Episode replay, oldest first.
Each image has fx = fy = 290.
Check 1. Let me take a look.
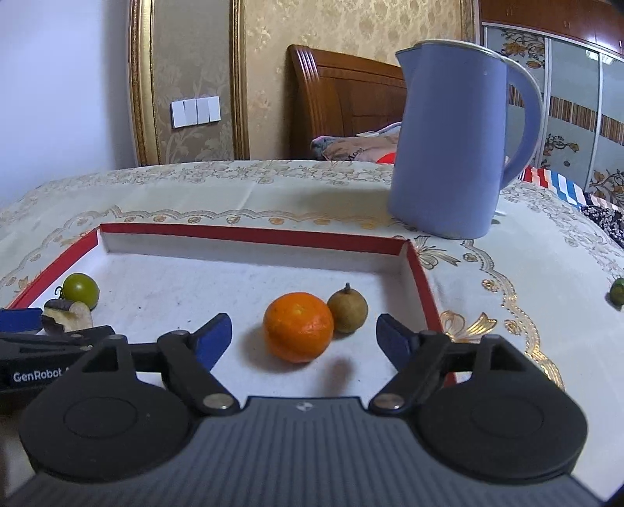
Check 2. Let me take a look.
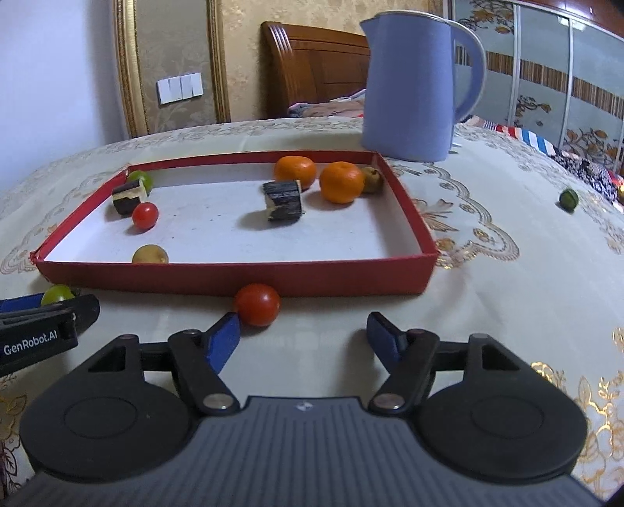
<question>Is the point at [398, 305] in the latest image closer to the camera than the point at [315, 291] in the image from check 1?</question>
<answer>yes</answer>
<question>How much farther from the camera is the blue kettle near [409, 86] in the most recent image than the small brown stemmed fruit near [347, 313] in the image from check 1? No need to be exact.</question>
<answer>166 millimeters</answer>
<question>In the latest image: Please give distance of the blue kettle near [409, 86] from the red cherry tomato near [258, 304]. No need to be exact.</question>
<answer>370 millimeters</answer>
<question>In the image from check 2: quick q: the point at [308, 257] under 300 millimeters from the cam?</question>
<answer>yes</answer>
